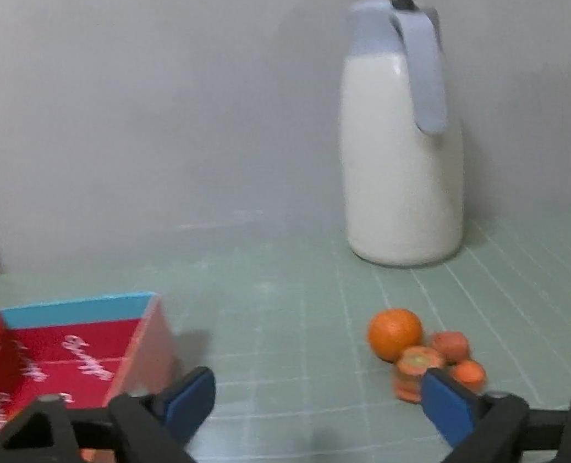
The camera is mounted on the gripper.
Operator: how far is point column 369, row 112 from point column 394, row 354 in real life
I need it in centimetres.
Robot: 22.0
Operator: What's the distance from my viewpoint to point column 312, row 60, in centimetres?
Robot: 48.2
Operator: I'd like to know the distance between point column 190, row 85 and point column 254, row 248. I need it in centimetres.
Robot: 22.9
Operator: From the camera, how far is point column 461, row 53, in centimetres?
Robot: 46.5
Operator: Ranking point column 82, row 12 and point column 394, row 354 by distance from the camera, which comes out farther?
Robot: point column 82, row 12
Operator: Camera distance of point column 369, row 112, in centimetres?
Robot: 36.1
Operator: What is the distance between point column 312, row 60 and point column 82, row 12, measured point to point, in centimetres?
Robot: 33.6
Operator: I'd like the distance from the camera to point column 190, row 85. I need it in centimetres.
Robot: 49.9
